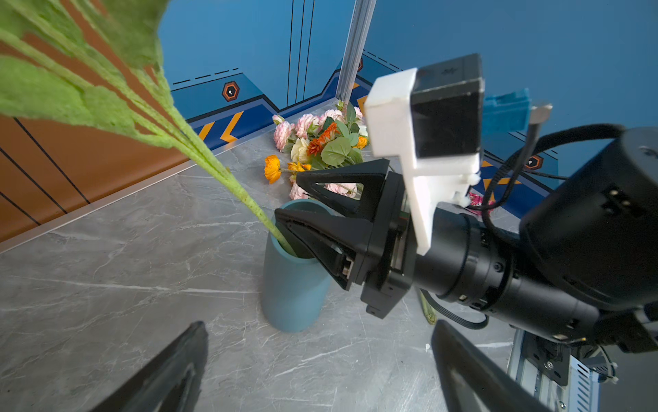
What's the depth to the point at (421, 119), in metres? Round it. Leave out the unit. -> 0.09
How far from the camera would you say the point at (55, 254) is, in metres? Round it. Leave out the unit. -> 0.37
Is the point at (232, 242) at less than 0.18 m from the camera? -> no
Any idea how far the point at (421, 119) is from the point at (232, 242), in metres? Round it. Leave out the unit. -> 0.42
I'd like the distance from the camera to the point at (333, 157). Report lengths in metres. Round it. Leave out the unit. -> 0.56
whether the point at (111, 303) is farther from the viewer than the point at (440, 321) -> yes
